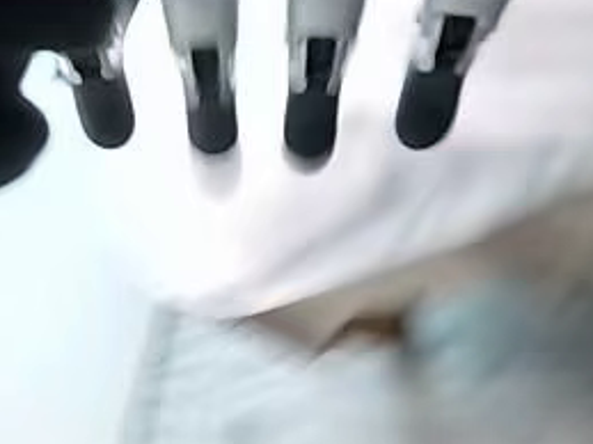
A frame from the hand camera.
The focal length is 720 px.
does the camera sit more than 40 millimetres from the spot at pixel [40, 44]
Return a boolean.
true
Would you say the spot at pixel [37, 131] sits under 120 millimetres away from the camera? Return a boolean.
true
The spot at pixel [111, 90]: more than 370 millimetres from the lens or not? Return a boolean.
false
